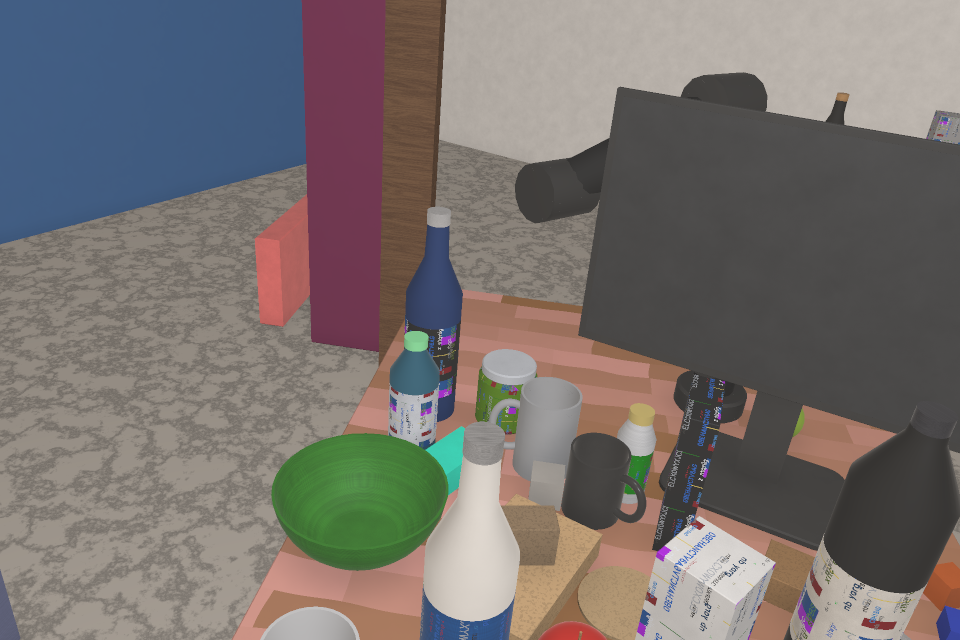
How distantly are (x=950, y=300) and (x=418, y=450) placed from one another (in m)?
0.604

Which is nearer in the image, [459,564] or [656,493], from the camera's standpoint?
[459,564]

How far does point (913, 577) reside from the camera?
25.04 inches

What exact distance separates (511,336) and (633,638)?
628 millimetres

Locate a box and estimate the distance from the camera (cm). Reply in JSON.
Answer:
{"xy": [534, 532], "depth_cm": 77.8}

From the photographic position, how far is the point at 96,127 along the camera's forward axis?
315.3 centimetres

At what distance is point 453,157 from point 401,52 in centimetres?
267.4

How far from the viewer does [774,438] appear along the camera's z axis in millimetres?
969

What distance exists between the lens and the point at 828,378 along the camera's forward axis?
2.943ft

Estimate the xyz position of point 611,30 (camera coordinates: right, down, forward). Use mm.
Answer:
(695, -1530, 4018)

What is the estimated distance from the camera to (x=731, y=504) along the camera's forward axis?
951mm

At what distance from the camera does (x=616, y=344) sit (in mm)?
1014

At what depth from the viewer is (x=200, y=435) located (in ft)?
6.647

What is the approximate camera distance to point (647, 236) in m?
0.935

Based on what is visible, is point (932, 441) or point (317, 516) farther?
point (317, 516)

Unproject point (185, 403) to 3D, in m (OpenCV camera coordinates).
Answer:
(-0.832, 0.236, 2.148)

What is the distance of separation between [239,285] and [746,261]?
2.285 metres

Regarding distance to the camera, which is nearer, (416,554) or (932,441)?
(932,441)
